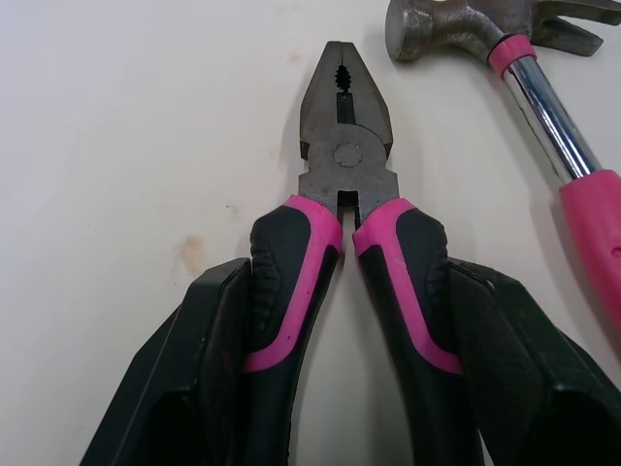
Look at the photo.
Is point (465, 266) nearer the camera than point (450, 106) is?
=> yes
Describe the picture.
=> A pair of pliers with black and pink handles sits between two black gripper fingers over a white surface, with a pink-handled claw hammer at the upper right.
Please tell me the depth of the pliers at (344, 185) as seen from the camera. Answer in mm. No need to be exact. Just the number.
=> 97
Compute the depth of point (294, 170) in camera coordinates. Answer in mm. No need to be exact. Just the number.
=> 120
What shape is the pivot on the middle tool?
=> The pivot is round.
